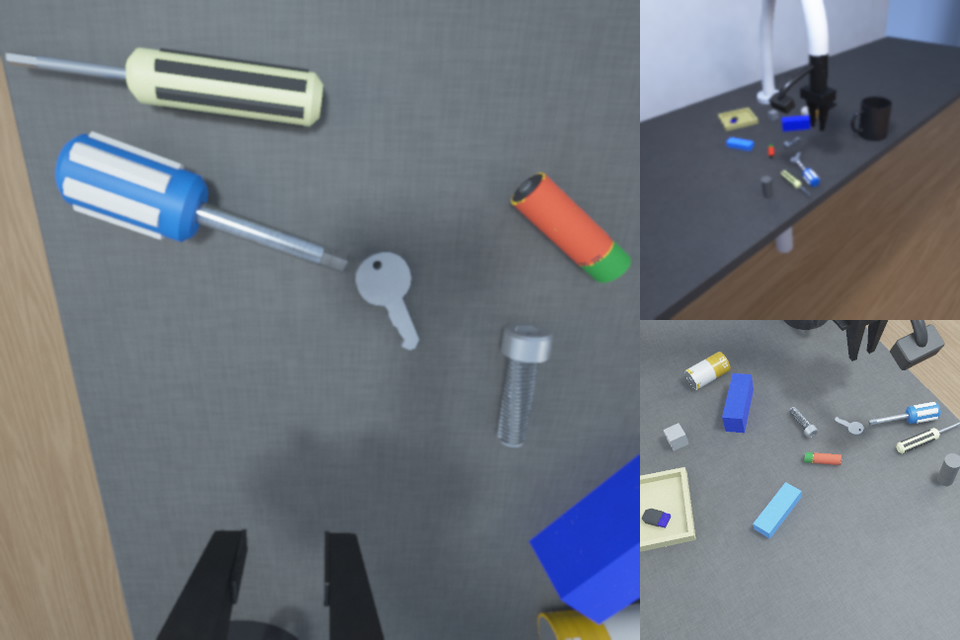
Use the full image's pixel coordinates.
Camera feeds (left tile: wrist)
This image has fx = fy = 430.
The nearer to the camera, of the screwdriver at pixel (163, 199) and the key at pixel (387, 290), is the screwdriver.
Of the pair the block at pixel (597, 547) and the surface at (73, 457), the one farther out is the surface at (73, 457).
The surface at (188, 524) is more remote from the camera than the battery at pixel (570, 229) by 7 centimetres.
